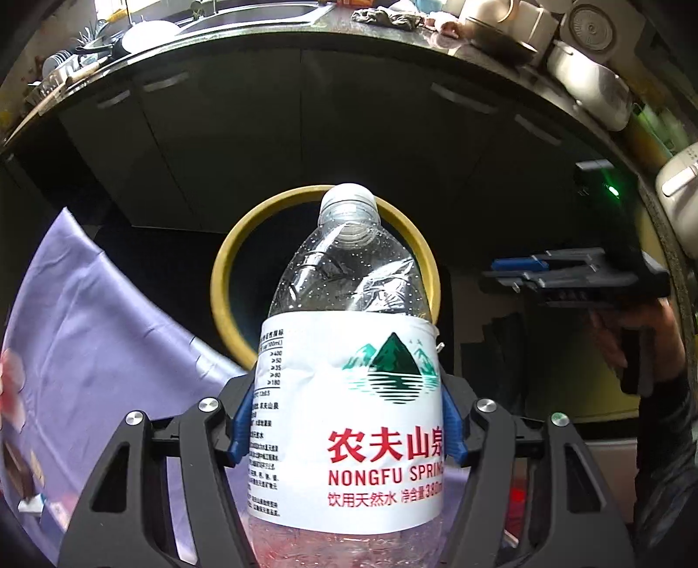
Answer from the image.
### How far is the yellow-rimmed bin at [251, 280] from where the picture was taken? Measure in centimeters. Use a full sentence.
The yellow-rimmed bin at [251, 280] lies at roughly 30.9 cm from the camera.

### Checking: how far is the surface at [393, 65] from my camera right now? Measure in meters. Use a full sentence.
In this image, the depth of the surface at [393, 65] is roughly 0.342 m.

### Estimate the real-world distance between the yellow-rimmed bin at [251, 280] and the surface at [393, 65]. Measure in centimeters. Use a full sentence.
The straight-line distance between the yellow-rimmed bin at [251, 280] and the surface at [393, 65] is 42.4 cm.

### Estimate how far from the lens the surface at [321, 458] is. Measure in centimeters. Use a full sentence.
The distance from the camera to the surface at [321, 458] is 6.2 cm.

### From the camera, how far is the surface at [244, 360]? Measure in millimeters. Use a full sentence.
The estimated depth of the surface at [244, 360] from the camera is 224 mm.

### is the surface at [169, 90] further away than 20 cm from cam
yes

